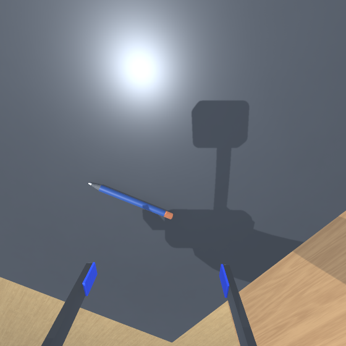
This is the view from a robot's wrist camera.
Distance between point (262, 327) and the pen seen at (132, 201) please
Answer:
around 55.1 centimetres
Give the depth of point (199, 290) relative to the camera.
Answer:
around 33.3 centimetres
Let me know the depth of the pen seen at (132, 201).
Answer:
around 24.6 centimetres
Estimate how far from the lens point (150, 305) is.
Answer:
around 35.2 centimetres
Which is at a greater distance from the camera, point (201, 341) or point (146, 48)?
Answer:
point (201, 341)
